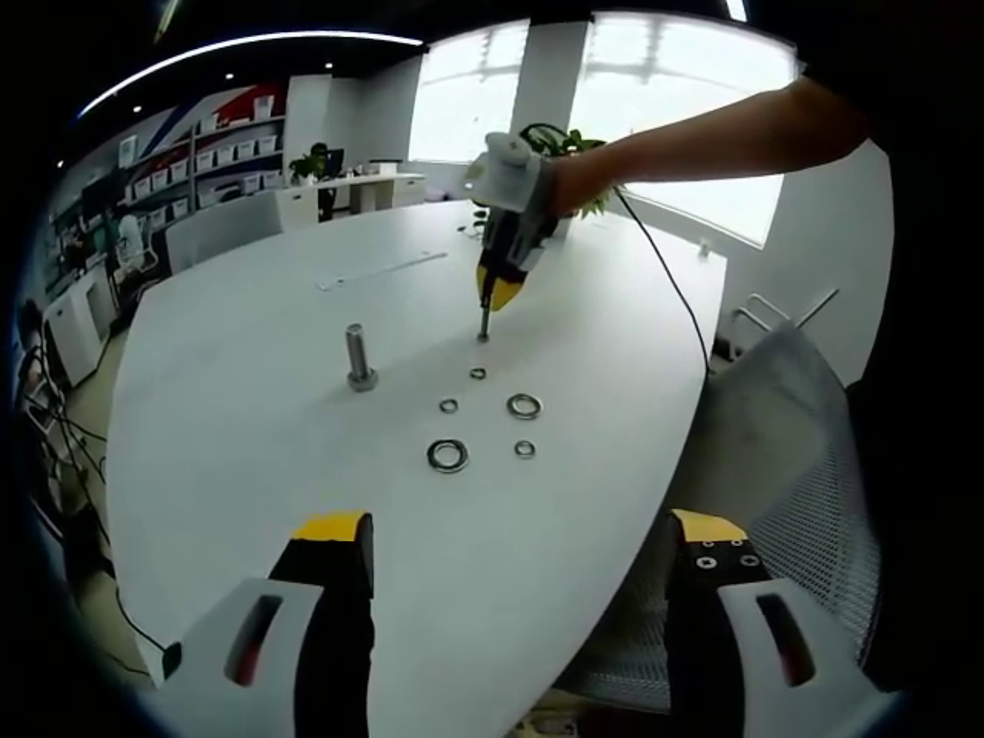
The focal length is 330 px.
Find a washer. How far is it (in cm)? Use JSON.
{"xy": [442, 445], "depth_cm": 27.0}
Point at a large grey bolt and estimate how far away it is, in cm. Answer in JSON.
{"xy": [363, 377], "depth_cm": 30.5}
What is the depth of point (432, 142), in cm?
300.1
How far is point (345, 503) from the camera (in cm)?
20.9
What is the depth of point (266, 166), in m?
2.74
